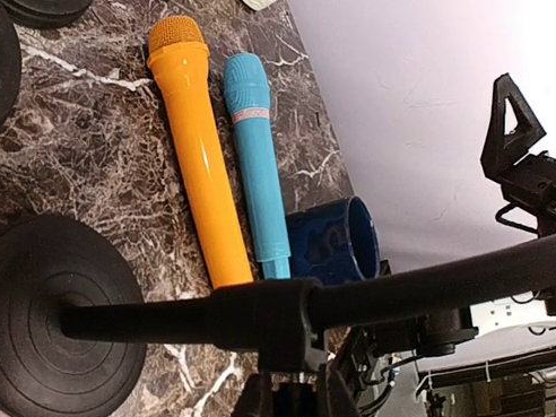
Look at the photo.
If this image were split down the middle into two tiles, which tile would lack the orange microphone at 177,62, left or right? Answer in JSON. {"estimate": "right"}
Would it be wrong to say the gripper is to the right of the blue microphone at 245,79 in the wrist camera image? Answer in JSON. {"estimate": "no"}
